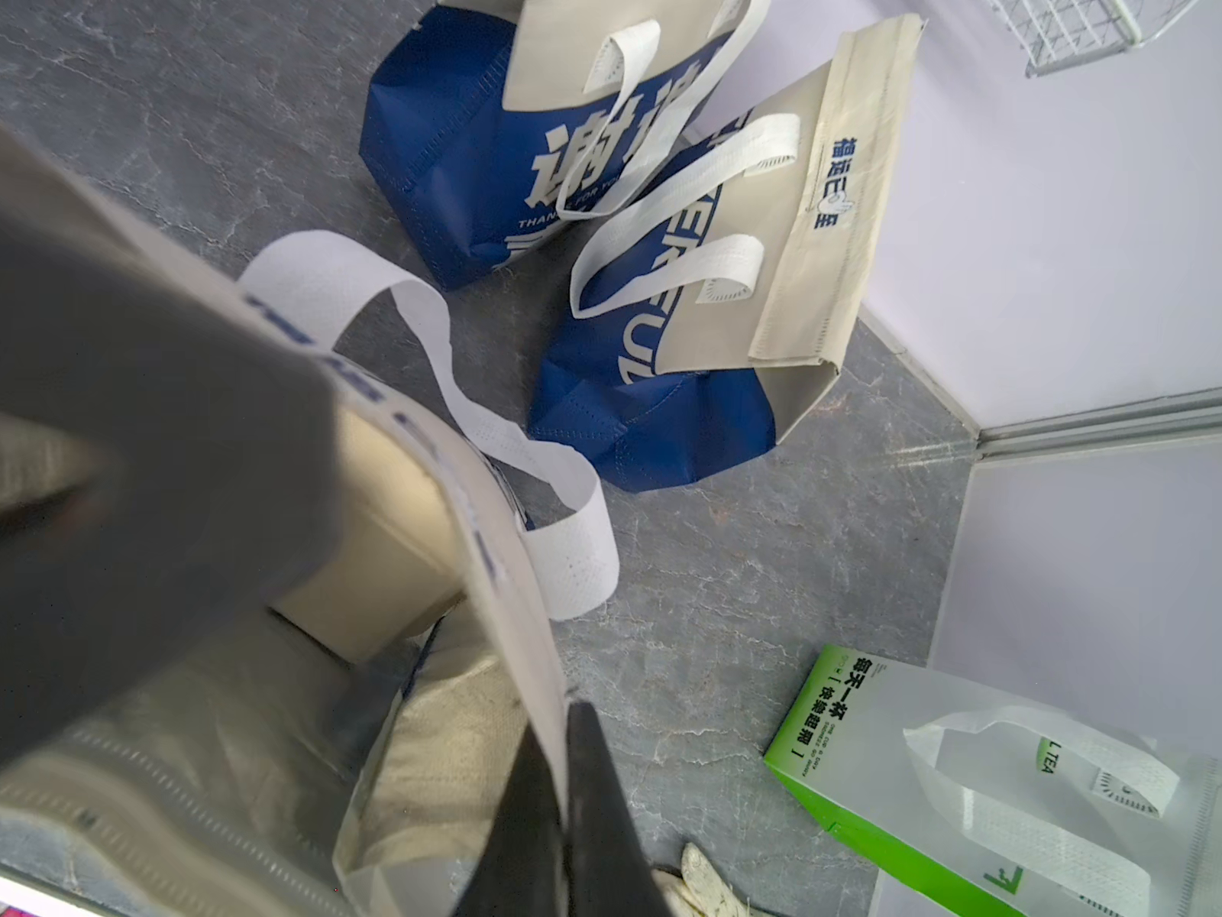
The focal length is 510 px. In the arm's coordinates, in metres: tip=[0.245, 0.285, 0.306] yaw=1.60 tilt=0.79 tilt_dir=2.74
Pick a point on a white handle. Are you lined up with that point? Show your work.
White handle: at (1079, 864)
Going straight down, the gripper lands at: (395, 620)
Offset right in the image ≈ 0.358 m
Offset up in the image ≈ -0.117 m
Image right, in the arm's axes = (cos(yaw), sin(yaw)) = (cos(1.60), sin(1.60)) = (-0.029, 1.000)
Image up, in the arm's axes = (-sin(yaw), cos(yaw)) = (-1.000, -0.029)
Move = offset right × image right + offset up × image up = 0.358 × (-0.029, 1.000) + (-0.117) × (-1.000, -0.029) = (0.107, 0.361) m
Goal = tip + move = (0.245, 0.285) + (0.107, 0.361) = (0.352, 0.646) m
Length of the move = √(0.107² + 0.361²) = 0.377 m
Lined up (within 0.02 m)? 0.377 ≥ 0.02, so no
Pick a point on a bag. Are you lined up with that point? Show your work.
Bag: at (697, 348)
Going straight down, the gripper lands at: (395, 620)
Offset right in the image ≈ 0.109 m
Offset up in the image ≈ 0.127 m
Image right, in the arm's axes = (cos(yaw), sin(yaw)) = (cos(1.60), sin(1.60)) = (-0.029, 1.000)
Image up, in the arm's axes = (-sin(yaw), cos(yaw)) = (-1.000, -0.029)
Move = offset right × image right + offset up × image up = 0.109 × (-0.029, 1.000) + 0.127 × (-1.000, -0.029) = (-0.130, 0.105) m
Goal = tip + move = (0.245, 0.285) + (-0.130, 0.105) = (0.115, 0.390) m
Length of the move = √((-0.130)² + 0.105²) = 0.167 m
Lined up (within 0.02 m)? 0.167 ≥ 0.02, so no
